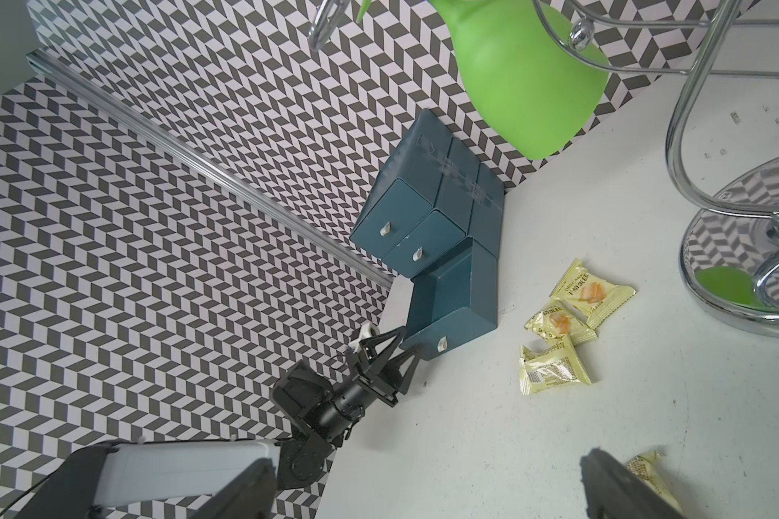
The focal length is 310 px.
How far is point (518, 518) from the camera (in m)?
0.301
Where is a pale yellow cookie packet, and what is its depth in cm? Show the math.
Pixel: (554, 323)
Edges: (550, 344), (574, 315)
Apparent size = √((574 - 550)² + (344 - 315)²) = 38 px
Actual size ≈ 4.1 cm
Distance from the camera = focal length × actual size / apparent size = 310 × 4.1 / 38 = 33.4 cm
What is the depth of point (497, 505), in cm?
32.5
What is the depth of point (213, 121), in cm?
72.7
